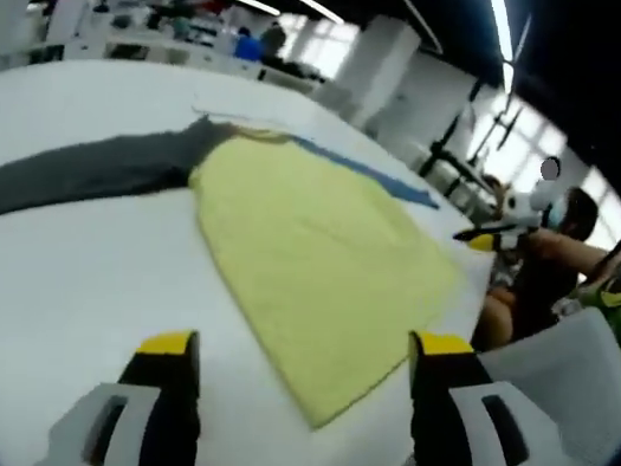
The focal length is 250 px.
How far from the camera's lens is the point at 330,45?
4194 millimetres

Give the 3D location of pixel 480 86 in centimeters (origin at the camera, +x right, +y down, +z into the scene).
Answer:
(76.1, -63.6, 77.7)

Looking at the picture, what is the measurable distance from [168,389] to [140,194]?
8.05 inches

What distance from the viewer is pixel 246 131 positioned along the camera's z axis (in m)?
0.417

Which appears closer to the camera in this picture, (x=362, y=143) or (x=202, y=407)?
(x=202, y=407)

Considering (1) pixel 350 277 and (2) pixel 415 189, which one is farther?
(2) pixel 415 189

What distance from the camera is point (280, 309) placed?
7.29 inches

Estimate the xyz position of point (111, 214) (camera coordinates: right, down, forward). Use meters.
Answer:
(-0.171, -0.015, 0.167)

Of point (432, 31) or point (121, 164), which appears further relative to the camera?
point (432, 31)

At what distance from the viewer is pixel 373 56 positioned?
3449mm

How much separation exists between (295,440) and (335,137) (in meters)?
0.705

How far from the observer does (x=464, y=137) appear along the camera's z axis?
941 millimetres

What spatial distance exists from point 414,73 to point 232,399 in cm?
535.8

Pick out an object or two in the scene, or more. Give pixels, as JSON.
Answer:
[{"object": "blue sleeve", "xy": [381, 179]}, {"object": "white table", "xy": [56, 283]}, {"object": "dark grey sleeve", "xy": [79, 176]}]

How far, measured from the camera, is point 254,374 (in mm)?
138

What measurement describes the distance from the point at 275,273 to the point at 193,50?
238.3cm

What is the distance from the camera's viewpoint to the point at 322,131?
0.674m

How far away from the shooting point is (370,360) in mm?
182
